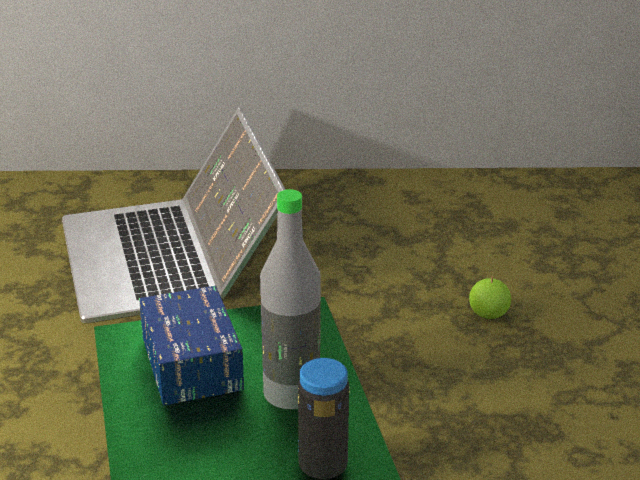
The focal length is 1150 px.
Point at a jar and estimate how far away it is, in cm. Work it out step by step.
Pixel: (323, 418)
Endpoints: (298, 418), (348, 418)
Apparent span = 348 - 298 = 50 px
Real span ≈ 5.9 cm
Distance from the camera = focal length × real span / apparent span = 1150 × 5.9 / 50 = 135.7 cm
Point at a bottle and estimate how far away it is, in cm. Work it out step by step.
Pixel: (288, 306)
Endpoints: (261, 299), (319, 299)
Apparent span = 319 - 261 = 58 px
Real span ≈ 7.3 cm
Distance from the camera = focal length × real span / apparent span = 1150 × 7.3 / 58 = 144.7 cm
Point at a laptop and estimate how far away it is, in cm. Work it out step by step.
Pixel: (176, 232)
Endpoints: (77, 298), (276, 175)
Apparent span = √((276 - 77)² + (298 - 175)²) = 234 px
Real span ≈ 35.0 cm
Distance from the camera = focal length × real span / apparent span = 1150 × 35.0 / 234 = 172.0 cm
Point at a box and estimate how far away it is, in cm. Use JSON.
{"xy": [191, 345], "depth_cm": 151.0}
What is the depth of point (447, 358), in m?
1.60
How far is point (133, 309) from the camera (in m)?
1.68
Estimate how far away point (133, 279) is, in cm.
174.9
